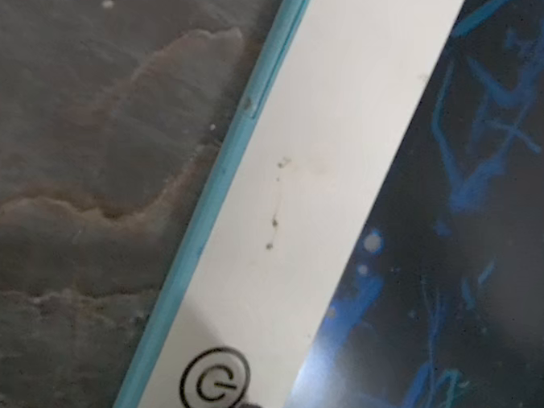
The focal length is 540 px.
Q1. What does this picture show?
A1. A close-up, slightly blurry view shows part of a white device with a light blue edge and a dark screen covered in blue marks, lying on a grey stone-like surface.

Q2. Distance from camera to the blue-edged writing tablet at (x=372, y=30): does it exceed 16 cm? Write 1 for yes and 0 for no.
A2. 0

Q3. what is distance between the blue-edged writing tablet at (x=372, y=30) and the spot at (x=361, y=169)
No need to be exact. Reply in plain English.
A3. The vector from the blue-edged writing tablet at (x=372, y=30) to the spot at (x=361, y=169) has a length of 2 cm.

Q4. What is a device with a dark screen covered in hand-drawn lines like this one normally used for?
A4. It is normally used for writing or drawing on.

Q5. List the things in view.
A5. A writing tablet and a grey, marbled surface.

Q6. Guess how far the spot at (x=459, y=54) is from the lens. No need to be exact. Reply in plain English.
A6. The estimated depth of the spot at (x=459, y=54) from the camera is 10 cm.

